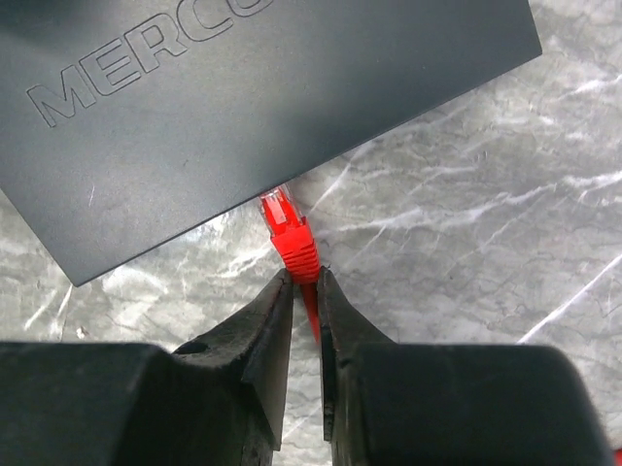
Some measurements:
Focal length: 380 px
1. Work out how much farther the plug at column 293, row 238 lies from the camera than point column 473, row 63 does. (in inches) Round it. Answer in JSON.
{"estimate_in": 1}
2. Determine the distance from point column 593, row 55 to the plug at column 293, row 238. (in inches) Round it. Answer in JSON.
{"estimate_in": 5}
3. Can you tell me which is farther away, point column 180, row 343 or point column 593, row 55? Answer in JSON.
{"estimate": "point column 180, row 343"}
4. what depth is point column 481, row 294 at
(in inches) Round it. Answer in JSON.
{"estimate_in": 6}
